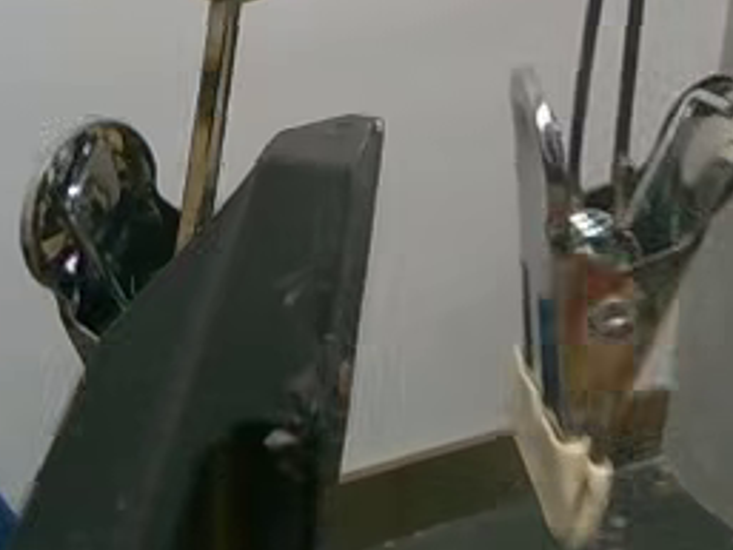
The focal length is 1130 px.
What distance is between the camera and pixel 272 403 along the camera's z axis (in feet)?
0.223

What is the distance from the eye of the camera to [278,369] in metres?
0.070

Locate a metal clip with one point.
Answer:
[608,286]

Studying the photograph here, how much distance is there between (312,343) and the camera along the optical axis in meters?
0.071

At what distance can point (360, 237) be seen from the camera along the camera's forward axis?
84 mm
